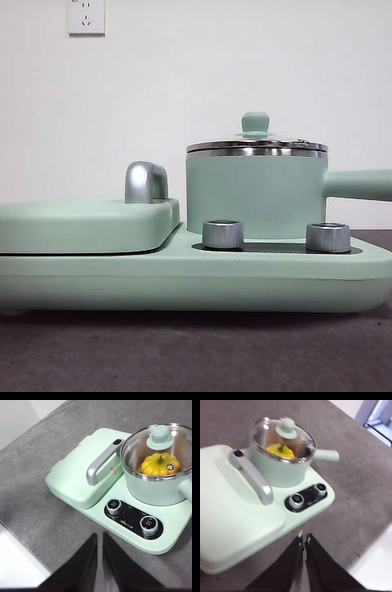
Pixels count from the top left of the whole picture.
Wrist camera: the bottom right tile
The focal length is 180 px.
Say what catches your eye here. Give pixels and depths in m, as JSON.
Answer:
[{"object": "small steamer", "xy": [278, 464], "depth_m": 0.393}, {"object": "yellow-orange pumpkin", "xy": [280, 450], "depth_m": 0.451}]

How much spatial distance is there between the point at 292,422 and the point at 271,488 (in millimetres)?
162

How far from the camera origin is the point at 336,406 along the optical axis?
1.02 metres

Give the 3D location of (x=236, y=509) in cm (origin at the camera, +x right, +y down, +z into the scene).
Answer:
(-10.9, 2.4, 34.2)

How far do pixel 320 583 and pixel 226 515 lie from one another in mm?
291

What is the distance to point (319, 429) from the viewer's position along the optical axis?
2.657 ft

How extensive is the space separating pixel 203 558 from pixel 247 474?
16.7cm

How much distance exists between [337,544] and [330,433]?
1.761 feet

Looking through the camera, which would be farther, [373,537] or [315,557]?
[373,537]

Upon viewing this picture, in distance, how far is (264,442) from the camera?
43.4 centimetres

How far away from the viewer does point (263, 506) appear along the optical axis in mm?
359

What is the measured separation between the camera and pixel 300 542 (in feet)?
0.36

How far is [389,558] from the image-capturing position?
46.3cm

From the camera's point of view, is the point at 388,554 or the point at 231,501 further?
the point at 388,554

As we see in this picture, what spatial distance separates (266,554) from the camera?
0.39 metres

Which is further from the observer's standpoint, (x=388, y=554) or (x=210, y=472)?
(x=388, y=554)

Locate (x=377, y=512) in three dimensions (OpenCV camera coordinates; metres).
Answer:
(0.259, 0.052, 0.568)

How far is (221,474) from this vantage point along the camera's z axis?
384 mm
